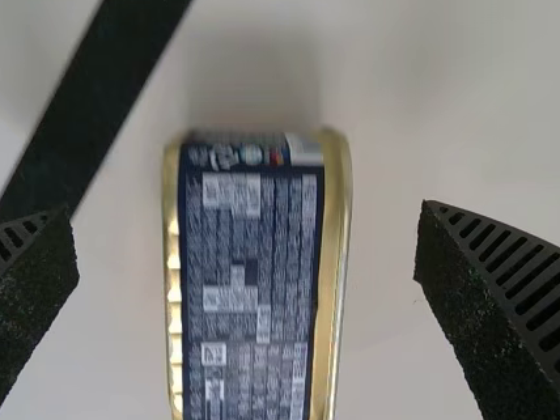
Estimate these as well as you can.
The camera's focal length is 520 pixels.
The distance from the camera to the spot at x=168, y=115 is 16.0 cm.
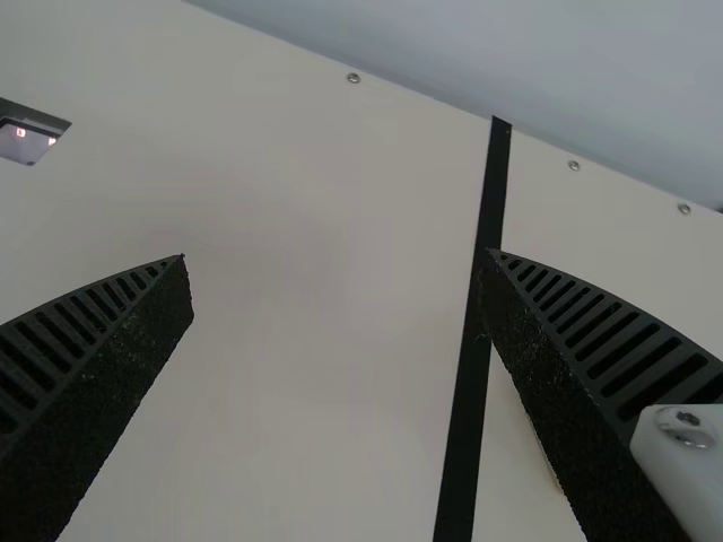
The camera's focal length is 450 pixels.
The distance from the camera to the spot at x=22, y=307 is 27.6 cm.
